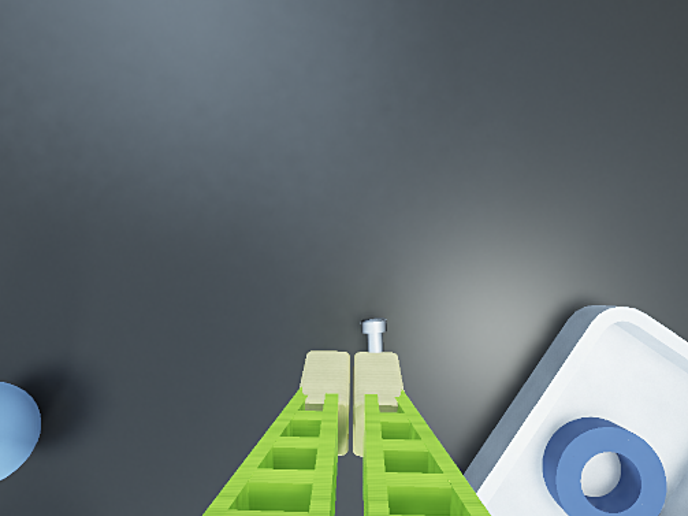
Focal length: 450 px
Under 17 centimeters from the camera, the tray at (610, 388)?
no
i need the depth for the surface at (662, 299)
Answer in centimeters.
Approximately 27 centimeters.
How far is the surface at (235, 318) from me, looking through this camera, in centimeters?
Roughly 28 centimeters from the viewpoint.
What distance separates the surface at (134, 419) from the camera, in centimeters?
I'd say 28 centimeters.
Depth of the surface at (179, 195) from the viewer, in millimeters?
Its depth is about 285 millimeters.
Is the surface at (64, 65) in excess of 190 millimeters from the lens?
yes
